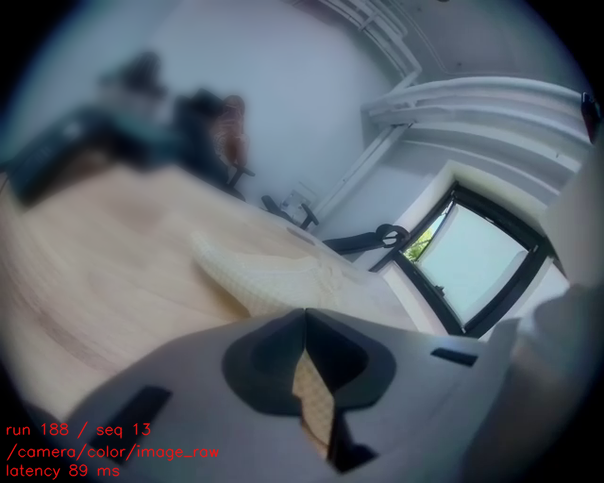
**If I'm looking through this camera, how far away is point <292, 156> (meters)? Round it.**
About 1.5m

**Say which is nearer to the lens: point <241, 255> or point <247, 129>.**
Point <241, 255>

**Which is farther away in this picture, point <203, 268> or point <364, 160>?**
Point <364, 160>

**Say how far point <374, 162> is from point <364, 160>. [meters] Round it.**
About 0.1m

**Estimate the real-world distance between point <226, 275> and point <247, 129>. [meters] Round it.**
About 1.7m

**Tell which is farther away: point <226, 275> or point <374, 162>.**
Point <374, 162>

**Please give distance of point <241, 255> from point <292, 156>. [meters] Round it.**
About 1.6m

